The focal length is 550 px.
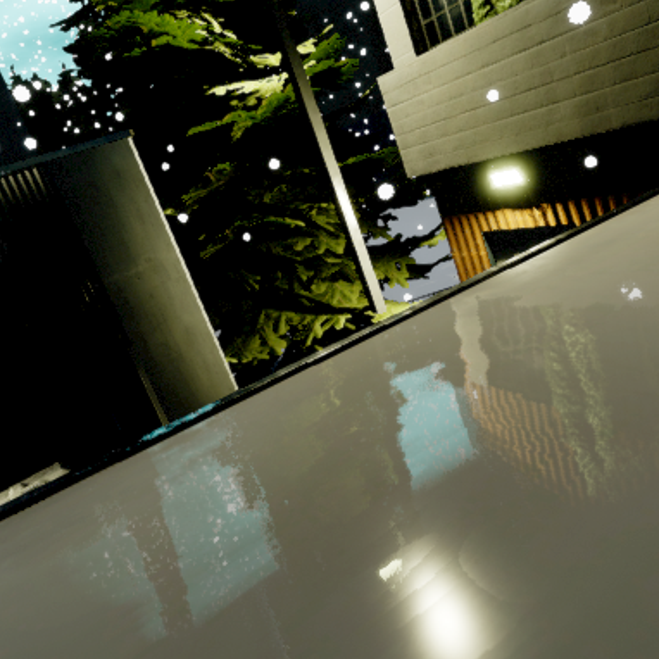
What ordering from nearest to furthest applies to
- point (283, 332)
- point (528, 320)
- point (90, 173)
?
1. point (528, 320)
2. point (90, 173)
3. point (283, 332)

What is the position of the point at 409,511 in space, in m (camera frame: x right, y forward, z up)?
(0.15, 1.08, -0.34)

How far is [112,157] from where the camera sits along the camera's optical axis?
6.00 m

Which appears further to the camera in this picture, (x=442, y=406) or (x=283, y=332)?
(x=283, y=332)

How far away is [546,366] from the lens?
4.90 feet

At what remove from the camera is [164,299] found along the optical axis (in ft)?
21.2

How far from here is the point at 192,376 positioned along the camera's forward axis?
265 inches

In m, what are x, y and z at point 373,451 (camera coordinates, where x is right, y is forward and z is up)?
(0.10, 1.34, -0.29)

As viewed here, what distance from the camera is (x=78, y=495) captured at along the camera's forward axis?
1572mm

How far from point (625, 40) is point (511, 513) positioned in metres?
5.55

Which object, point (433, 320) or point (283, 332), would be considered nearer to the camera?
point (433, 320)

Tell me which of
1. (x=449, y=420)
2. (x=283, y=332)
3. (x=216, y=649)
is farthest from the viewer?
(x=283, y=332)

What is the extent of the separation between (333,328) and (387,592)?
8.09 m

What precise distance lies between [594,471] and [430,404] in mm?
495

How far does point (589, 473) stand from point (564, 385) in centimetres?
37

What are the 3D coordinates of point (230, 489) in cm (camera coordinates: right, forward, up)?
(-24, 136, -38)

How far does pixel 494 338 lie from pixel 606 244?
3.43 feet

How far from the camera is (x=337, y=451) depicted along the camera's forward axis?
1.39 m

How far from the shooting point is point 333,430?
4.92ft

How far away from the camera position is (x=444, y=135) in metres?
7.28

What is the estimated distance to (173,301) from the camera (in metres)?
6.51

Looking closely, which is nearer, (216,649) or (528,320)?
(216,649)

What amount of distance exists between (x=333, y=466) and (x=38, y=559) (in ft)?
2.37
